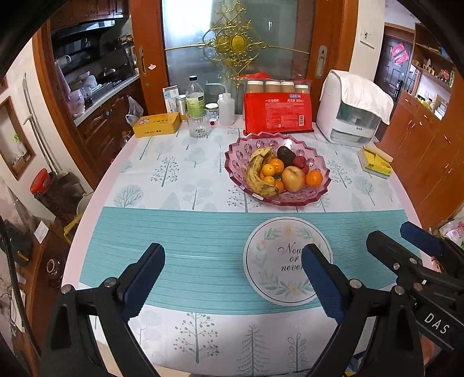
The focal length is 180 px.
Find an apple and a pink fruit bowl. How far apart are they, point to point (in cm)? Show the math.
Apple: at (292, 176), depth ≈ 41.2 cm
Pink fruit bowl: at (237, 156), depth ≈ 47.3 cm
Difference in the image plane ≈ 14.3 cm
Depth difference = 47.3 − 41.2 = 6.1 cm
Total distance = √(difference in the image plane² + depth difference²) = √(14.3² + 6.1²) = 15.5 cm
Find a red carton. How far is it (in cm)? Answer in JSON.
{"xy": [268, 111], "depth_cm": 55.4}
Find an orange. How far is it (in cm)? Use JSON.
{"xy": [313, 177], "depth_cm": 39.3}
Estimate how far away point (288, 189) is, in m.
0.428
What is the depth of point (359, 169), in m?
0.527
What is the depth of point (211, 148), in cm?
56.8
